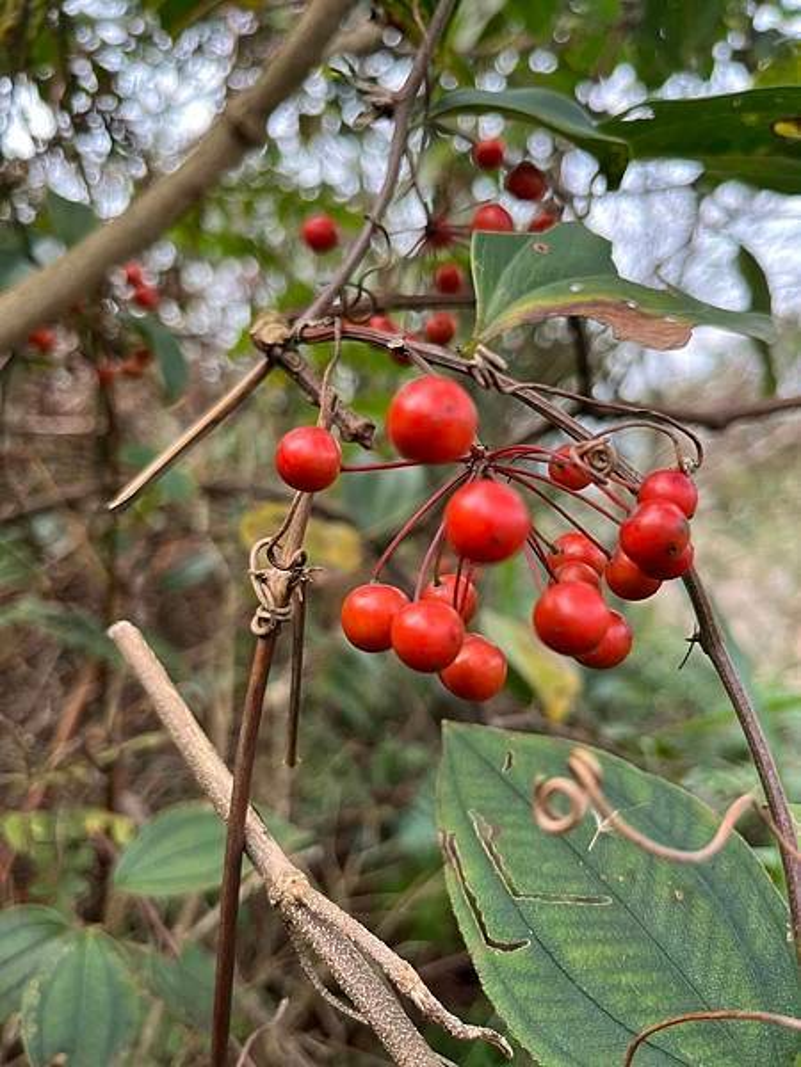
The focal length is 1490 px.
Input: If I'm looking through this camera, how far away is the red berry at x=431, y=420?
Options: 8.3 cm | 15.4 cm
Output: 15.4 cm
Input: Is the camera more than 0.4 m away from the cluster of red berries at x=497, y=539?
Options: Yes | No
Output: No
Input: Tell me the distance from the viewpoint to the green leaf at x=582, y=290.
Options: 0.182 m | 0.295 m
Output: 0.182 m
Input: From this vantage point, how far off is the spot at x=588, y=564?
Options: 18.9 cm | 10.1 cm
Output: 18.9 cm
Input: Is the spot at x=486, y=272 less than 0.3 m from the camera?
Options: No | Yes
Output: Yes
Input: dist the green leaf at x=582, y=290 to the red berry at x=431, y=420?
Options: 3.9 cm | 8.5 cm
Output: 3.9 cm
